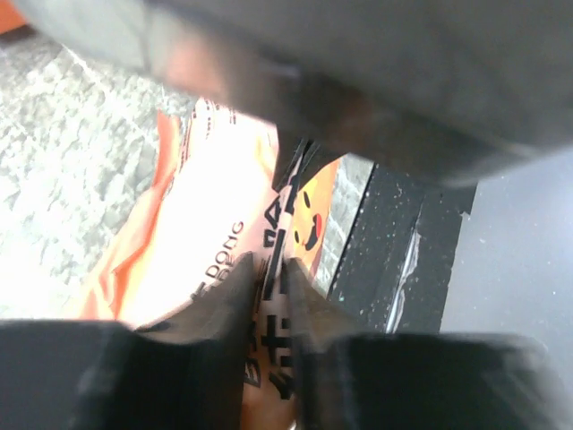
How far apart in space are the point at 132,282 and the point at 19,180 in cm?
19.2

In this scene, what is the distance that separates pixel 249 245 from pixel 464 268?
29.8 cm

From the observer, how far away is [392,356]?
0.032m

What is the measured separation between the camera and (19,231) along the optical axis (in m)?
0.265

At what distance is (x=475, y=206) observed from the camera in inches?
15.67

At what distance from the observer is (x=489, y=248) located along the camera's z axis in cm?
38.5

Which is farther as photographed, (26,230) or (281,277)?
(26,230)

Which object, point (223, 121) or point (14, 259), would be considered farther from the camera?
point (14, 259)

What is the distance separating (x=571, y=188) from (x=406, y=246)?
0.273 m

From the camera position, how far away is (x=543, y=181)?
0.439 metres

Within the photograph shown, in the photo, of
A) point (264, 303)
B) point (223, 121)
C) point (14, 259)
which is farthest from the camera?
point (14, 259)

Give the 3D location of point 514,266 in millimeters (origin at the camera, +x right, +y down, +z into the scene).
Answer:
(256, 55, 388)

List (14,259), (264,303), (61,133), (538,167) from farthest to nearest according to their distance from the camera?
(538,167) → (61,133) → (14,259) → (264,303)

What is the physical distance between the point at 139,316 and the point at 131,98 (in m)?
0.243

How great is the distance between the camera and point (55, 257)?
0.267 metres

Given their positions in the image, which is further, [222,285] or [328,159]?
[328,159]

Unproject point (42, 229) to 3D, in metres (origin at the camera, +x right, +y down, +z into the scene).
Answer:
(-0.189, 0.010, 0.270)

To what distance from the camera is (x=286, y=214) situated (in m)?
0.145

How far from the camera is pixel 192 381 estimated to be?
0.051 meters

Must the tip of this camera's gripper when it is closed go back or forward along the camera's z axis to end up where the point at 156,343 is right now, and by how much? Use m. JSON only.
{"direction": "back", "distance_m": 0.112}

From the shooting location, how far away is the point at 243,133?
19.1cm

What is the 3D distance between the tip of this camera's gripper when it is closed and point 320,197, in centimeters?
5.3

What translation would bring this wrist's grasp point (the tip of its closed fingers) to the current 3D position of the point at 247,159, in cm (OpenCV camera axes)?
(-1.4, -4.8, 3.3)

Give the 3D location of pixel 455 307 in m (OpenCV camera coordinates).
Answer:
(0.171, 0.091, 0.351)

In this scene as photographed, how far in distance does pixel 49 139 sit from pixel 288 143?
259mm

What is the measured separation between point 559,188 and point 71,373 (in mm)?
556

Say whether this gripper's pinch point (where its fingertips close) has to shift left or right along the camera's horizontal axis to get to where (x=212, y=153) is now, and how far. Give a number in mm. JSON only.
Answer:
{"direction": "left", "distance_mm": 33}
